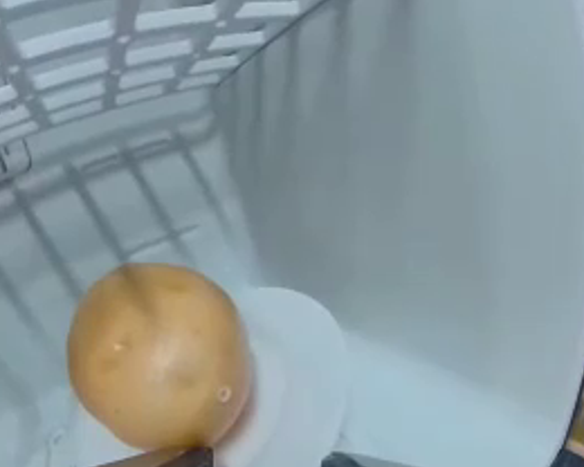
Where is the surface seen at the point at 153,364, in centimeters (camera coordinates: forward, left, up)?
(9.9, 4.5, -4.2)

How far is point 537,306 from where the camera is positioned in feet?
0.32

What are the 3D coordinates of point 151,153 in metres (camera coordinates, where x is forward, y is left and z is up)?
(0.207, 0.088, 0.053)

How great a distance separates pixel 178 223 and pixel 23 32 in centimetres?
15.5

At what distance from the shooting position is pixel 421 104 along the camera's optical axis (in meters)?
0.11

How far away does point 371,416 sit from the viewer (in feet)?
0.44

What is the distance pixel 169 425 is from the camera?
0.310 feet

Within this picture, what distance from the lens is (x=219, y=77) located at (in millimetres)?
195

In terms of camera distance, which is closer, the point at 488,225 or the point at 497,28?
the point at 497,28

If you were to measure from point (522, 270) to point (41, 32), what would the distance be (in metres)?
0.26

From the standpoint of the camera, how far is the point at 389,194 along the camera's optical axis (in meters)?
0.13

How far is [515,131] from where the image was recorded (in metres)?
0.09

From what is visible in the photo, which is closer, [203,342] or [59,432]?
[203,342]

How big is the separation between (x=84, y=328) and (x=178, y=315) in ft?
0.12

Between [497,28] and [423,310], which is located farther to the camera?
[423,310]

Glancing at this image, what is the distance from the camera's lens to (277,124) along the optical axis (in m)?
0.17

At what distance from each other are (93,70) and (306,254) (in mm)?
139
